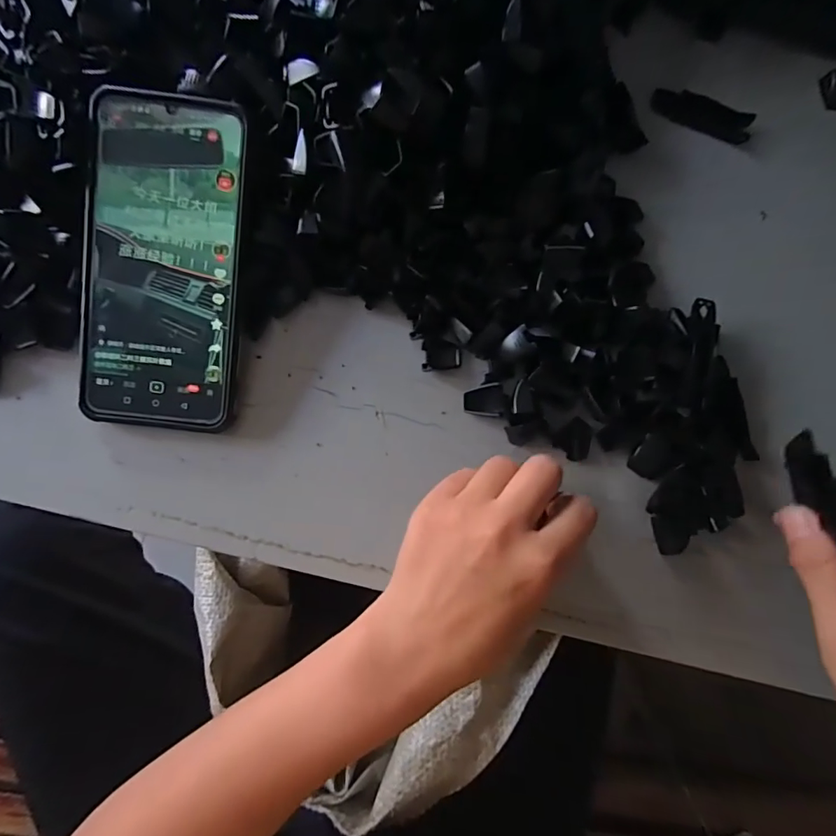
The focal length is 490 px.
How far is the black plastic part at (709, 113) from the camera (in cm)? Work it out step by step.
Opposite edges: (651, 96), (750, 133)
Actual span across the line of sight: about 6.8 cm
Span in pixels = sqrt((750 - 651)^2 + (133 - 96)^2) = 106 px
Distance from the camera = focal length * actual span / span in pixels = 490 * 6.8 / 106 = 31.4 cm
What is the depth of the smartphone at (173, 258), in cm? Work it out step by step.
Opposite edges: (168, 93), (155, 427)
Actual span across the line of sight: about 17.6 cm
Span in pixels = sqrt((168 - 155)^2 + (427 - 93)^2) = 334 px
Distance from the camera = focal length * actual span / span in pixels = 490 * 17.6 / 334 = 25.8 cm
